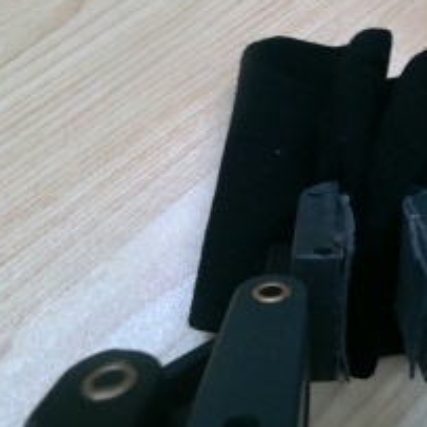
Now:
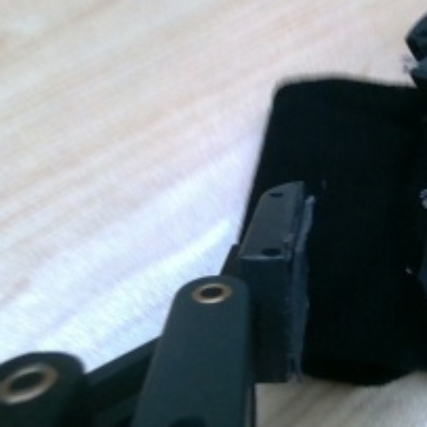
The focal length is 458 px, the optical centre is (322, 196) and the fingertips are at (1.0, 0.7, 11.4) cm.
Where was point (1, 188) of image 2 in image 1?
out of view
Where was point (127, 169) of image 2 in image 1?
[109, 200]
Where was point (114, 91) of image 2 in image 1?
[86, 112]
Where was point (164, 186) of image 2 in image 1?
[154, 214]
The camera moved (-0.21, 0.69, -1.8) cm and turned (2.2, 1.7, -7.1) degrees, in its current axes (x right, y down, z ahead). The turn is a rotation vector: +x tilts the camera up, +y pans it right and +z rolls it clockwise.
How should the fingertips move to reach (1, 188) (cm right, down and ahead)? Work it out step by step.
In image 1: out of view, so can't triangulate
Depth ~ 13.6 cm
Right of the camera = (x - centre x) * depth / focal length = (1 - 322) * 13.6 / 458 = -9.5 cm
Down from the camera = (y - centre y) * depth / focal length = (188 - 196) * 13.6 / 458 = -0.2 cm
From the fingertips = (right, down, depth) - fingertips = (-9.5, -0.2, 13.6) - (1.0, 0.7, 11.4) = (-10.5, -0.9, 2.2) cm
Would the fingertips close on that exact spot? no
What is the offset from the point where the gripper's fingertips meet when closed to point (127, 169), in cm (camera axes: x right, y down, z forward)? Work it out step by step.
In image 1: (109, 200)
Lens distortion: small
Without the rotation = (109, 200) rotated by (-2.2, -1.7, 7.1) degrees = (92, 190)
Disparity in x = 92 - 127 = -35 px
Pixels from centre = 92 - 322 = -230 px
Depth = (focal length * move right - pixels from centre * move ahead) / disparity = (458 * (-0.21) - (-230) * (-1.8)) / (-35) = (-96.18 - 414) / (-35) = -510.18 / (-35) = 14.6 cm
Right of the camera = (x - centre x) * depth / focal length = (127 - 322) * 14.6 / 458 = -6.2 cm
Down from the camera = (y - centre y) * depth / focal length = (169 - 196) * 14.6 / 458 = -0.9 cm
From the fingertips = (right, down, depth) - fingertips = (-6.2, -0.9, 14.6) - (1.0, 0.7, 11.4) = (-7.2, -1.6, 3.2) cm
Would the fingertips close on that exact spot? no
